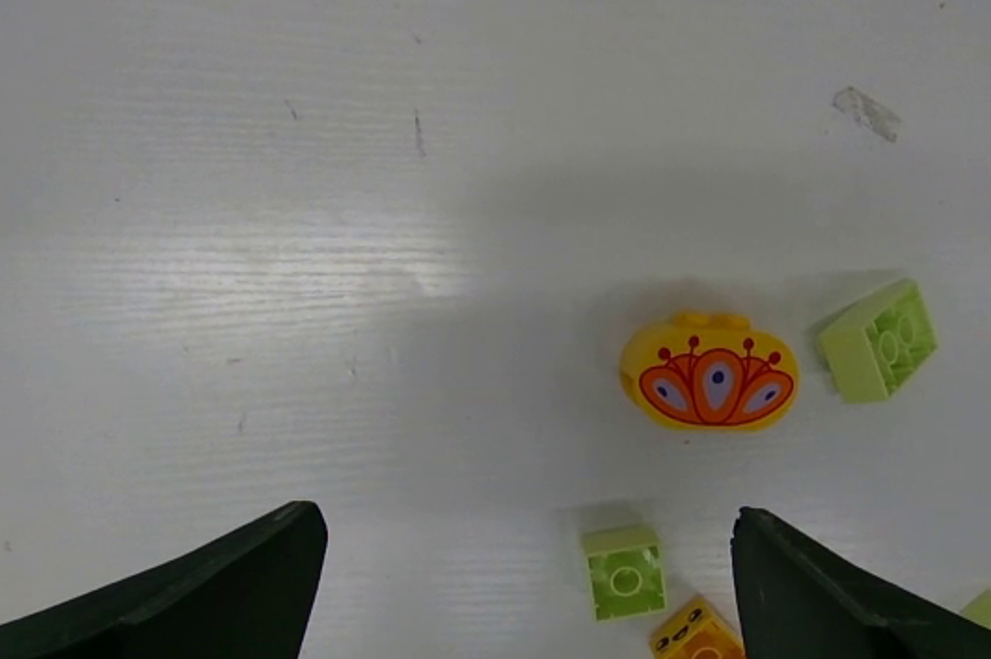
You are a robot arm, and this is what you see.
Q1. If something struck the green lego located at (878, 341) on its left as seen in the photo, would the green lego located at (878, 341) move toward the middle or the edge of the frame?
A1. the edge

Q2. Would it be wrong to say the green lego located at (878, 341) is in the right half of the picture?
A2. no

